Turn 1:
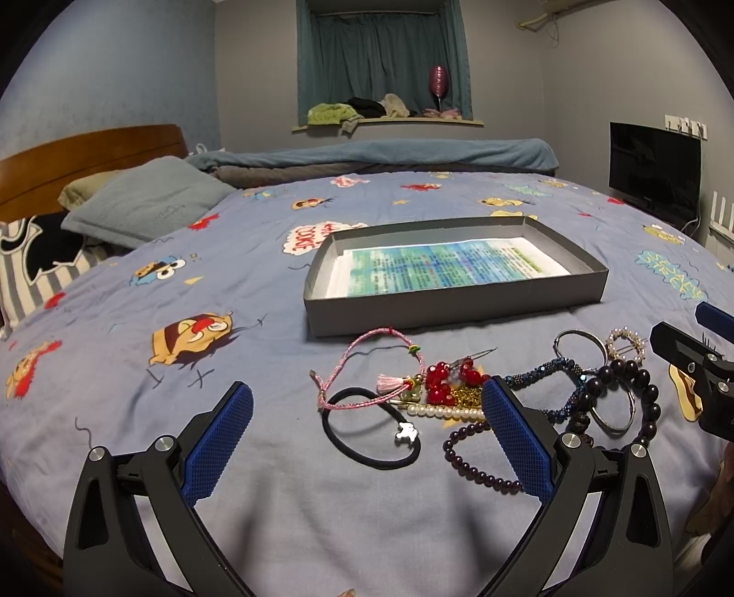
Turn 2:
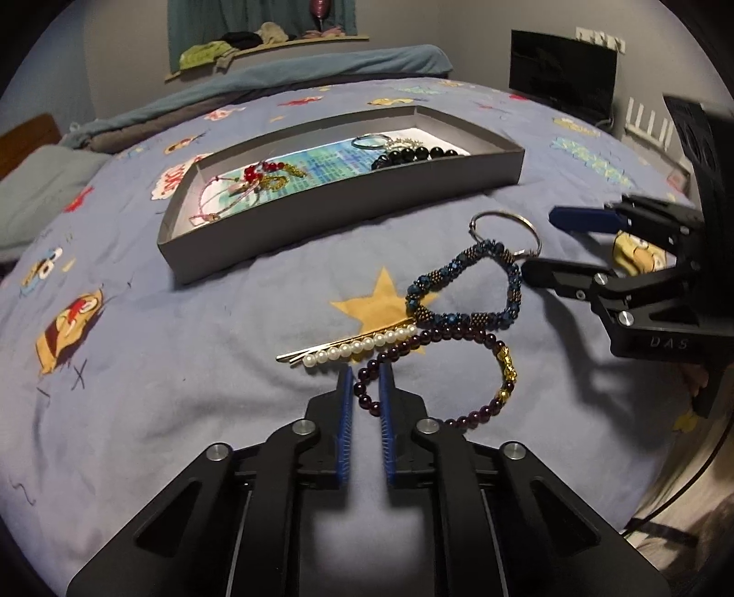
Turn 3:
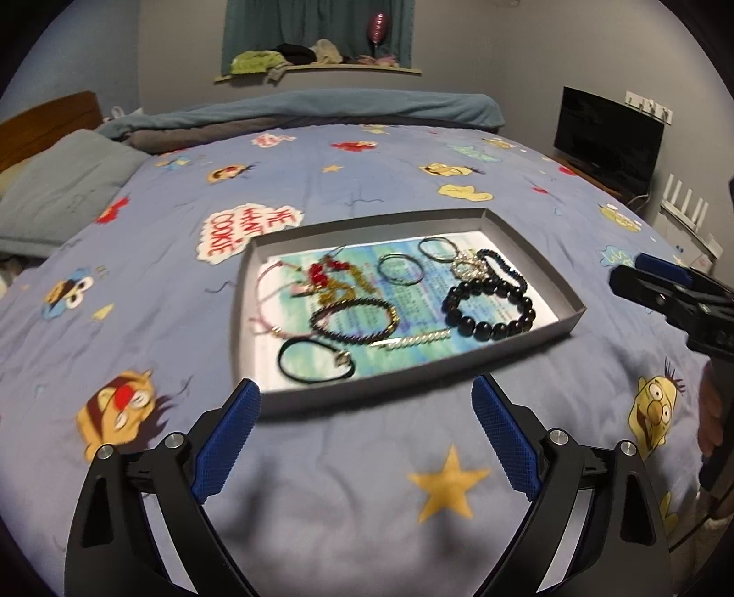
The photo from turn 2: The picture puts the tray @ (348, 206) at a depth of 17.1 centimeters.
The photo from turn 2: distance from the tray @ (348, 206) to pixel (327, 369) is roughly 10.4 centimeters
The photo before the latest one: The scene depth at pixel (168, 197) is 26.3 centimeters.
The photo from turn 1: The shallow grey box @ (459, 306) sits 21.5 centimeters from the camera.
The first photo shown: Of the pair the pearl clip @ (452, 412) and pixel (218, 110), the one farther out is pixel (218, 110).
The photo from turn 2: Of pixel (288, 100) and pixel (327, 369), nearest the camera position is pixel (327, 369).
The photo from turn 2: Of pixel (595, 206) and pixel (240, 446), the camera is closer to pixel (240, 446).
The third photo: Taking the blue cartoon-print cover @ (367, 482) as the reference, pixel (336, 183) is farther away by 32.9 centimeters.
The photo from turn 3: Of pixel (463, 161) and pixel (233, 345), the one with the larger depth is pixel (463, 161).
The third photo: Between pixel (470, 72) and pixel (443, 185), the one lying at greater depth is pixel (470, 72).
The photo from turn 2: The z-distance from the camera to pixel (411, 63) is 89.8 centimeters.
